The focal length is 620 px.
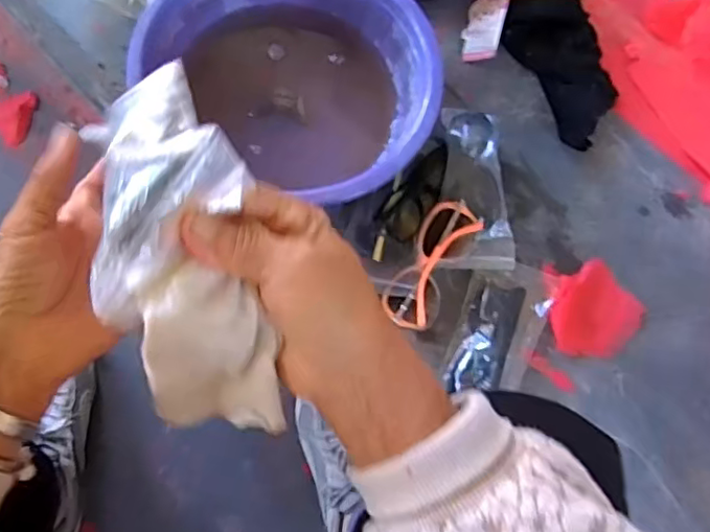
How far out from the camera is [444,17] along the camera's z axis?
2.476 feet

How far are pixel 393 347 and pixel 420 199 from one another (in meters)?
0.396

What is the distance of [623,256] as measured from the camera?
67.1 centimetres

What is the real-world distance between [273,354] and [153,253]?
7.2cm

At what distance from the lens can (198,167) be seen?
0.832ft

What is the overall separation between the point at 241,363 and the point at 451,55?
553 millimetres

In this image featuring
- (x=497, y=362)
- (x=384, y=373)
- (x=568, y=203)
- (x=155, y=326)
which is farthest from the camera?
(x=568, y=203)

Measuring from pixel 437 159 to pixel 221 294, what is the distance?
0.445m

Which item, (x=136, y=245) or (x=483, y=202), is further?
(x=483, y=202)

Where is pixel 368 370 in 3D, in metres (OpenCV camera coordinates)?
(0.004, 0.044, 0.273)

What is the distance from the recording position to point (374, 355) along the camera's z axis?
27.3 centimetres

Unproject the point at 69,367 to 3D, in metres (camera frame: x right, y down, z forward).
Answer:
(-0.140, 0.049, 0.293)

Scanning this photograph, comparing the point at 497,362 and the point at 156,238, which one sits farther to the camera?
the point at 497,362

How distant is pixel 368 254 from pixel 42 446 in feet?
1.243

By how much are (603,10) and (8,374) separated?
2.509ft

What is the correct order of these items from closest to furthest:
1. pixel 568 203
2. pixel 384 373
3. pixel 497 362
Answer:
pixel 384 373
pixel 497 362
pixel 568 203

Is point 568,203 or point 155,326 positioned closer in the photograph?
point 155,326

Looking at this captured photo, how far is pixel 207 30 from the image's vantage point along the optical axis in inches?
25.68

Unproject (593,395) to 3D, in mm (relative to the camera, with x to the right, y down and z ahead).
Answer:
(223, 121, 630)

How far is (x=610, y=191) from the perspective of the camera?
0.700 meters

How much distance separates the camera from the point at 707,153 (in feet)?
2.396

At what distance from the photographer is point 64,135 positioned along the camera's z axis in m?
0.284

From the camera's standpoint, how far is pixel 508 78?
2.413ft
